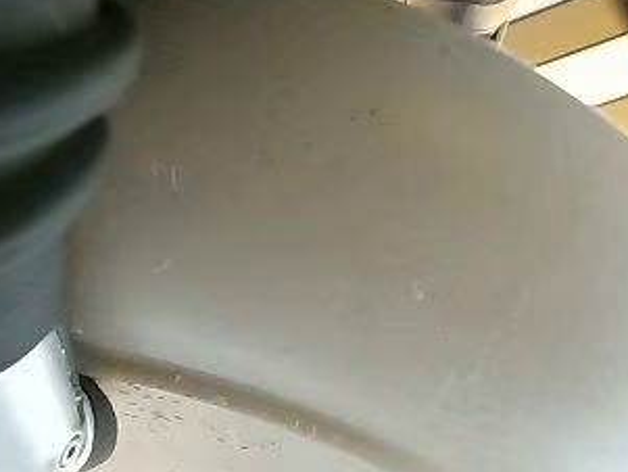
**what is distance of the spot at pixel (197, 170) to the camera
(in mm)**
103 millimeters

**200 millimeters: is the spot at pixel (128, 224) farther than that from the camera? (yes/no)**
no

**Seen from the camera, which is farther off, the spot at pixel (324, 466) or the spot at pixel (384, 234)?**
the spot at pixel (324, 466)

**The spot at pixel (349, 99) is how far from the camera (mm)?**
106 millimeters

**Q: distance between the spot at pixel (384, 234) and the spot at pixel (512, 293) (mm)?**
23 millimeters

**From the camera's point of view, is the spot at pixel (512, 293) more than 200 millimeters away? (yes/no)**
no

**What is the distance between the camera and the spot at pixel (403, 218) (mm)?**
107 millimeters

